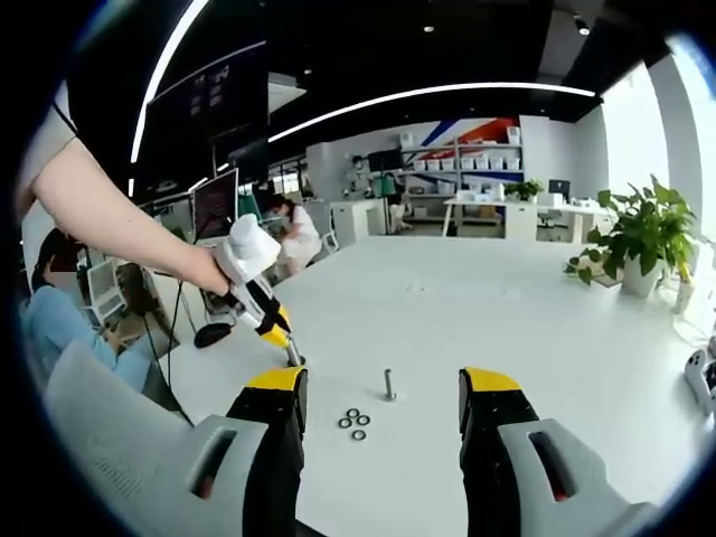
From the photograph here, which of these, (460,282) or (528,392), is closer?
(528,392)

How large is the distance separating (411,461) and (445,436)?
0.187 feet

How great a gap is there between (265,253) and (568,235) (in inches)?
175.48

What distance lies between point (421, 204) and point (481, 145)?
2.094 meters

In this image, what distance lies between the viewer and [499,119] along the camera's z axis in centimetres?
410.5

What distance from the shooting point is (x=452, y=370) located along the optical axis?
1.159 feet

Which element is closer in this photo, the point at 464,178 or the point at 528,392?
the point at 528,392

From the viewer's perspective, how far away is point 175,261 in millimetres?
222

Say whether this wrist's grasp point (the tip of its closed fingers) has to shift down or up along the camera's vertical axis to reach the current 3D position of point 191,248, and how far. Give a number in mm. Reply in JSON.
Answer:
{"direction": "up", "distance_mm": 78}

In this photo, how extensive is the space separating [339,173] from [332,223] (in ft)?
9.440

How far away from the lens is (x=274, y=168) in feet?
20.981

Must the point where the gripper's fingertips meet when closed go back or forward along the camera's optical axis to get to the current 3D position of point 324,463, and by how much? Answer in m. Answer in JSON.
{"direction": "forward", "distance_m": 0.084}

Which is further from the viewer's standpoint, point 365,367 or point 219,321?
point 219,321

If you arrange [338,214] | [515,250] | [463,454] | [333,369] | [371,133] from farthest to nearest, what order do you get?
1. [371,133]
2. [338,214]
3. [515,250]
4. [333,369]
5. [463,454]

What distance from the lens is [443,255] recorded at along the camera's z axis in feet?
3.011

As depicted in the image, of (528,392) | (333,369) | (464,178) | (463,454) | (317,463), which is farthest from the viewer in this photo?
(464,178)

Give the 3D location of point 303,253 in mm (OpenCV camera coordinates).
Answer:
(-757, -126, 2344)

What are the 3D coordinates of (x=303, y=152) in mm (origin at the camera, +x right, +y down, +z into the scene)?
(-2160, -3312, 6116)

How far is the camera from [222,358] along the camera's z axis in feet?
1.348

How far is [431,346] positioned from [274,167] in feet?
24.774

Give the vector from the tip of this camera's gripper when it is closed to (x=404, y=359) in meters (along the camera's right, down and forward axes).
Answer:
(0.037, 0.113, 0.271)

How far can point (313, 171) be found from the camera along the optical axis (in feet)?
20.413

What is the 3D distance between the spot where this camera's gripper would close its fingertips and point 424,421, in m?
0.219

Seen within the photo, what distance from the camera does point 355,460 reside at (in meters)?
0.219

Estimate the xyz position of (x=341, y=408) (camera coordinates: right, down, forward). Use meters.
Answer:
(-0.054, 0.215, 0.304)

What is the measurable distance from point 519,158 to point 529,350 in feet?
17.481

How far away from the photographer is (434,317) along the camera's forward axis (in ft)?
1.694
